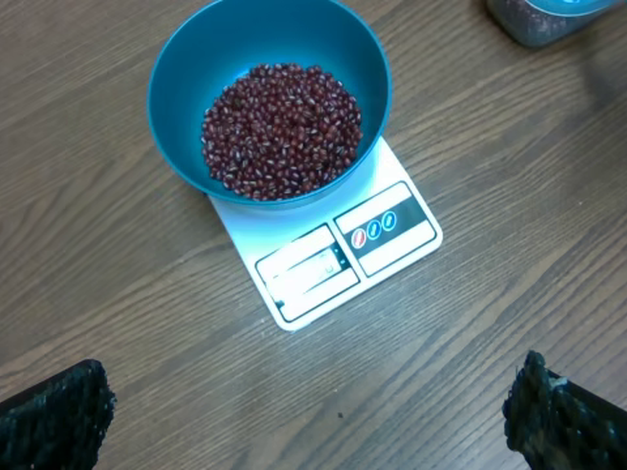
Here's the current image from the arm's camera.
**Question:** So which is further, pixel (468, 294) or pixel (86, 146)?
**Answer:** Pixel (86, 146)

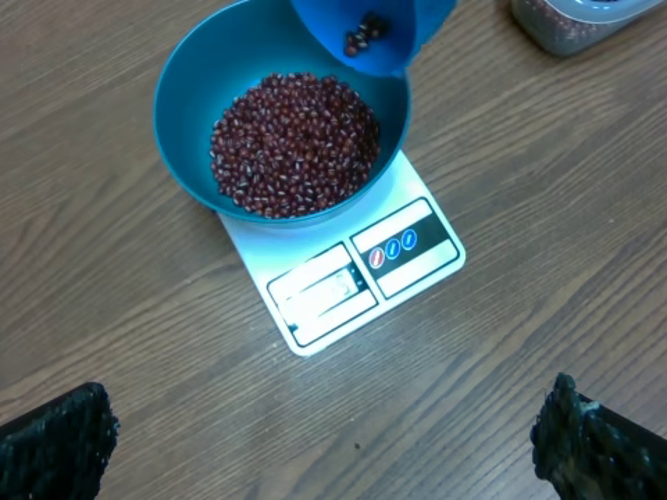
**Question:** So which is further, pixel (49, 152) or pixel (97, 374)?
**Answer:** Pixel (49, 152)

